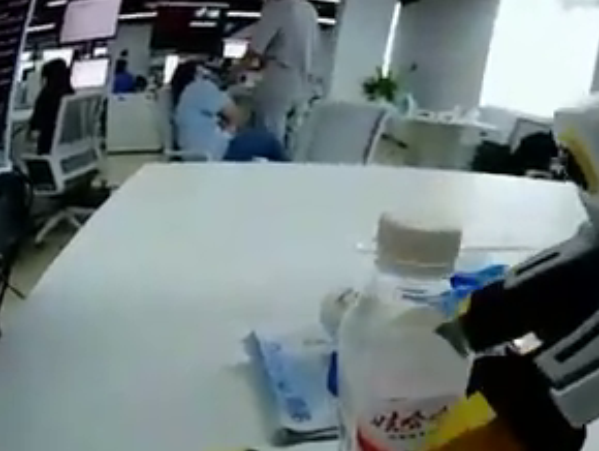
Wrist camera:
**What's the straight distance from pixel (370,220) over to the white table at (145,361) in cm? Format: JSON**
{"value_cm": 47.4}

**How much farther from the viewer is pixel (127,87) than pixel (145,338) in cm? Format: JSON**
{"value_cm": 488.9}

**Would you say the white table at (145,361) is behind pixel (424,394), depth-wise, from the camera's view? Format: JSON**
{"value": true}

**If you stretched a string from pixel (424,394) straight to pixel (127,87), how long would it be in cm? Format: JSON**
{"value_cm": 597.2}

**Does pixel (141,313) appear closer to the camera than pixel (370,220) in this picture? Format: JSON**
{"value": true}

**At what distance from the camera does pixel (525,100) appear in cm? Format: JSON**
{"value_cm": 370.8}

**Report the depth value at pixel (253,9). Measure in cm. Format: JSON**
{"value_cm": 646.1}

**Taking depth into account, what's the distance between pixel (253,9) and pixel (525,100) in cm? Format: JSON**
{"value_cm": 466.1}

